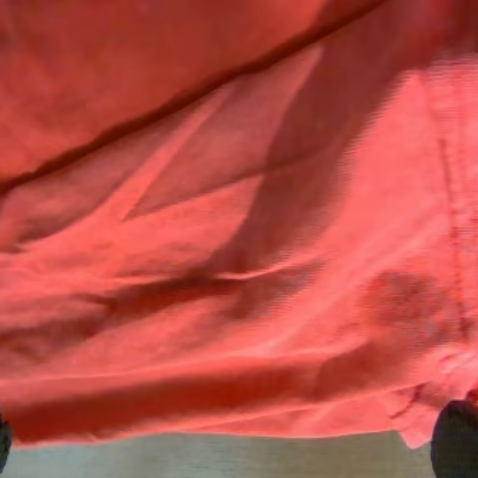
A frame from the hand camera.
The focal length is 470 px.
Operator: Does the red fabric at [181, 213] lie closer than 0.043 m to the tips of the claw?
Robot: No
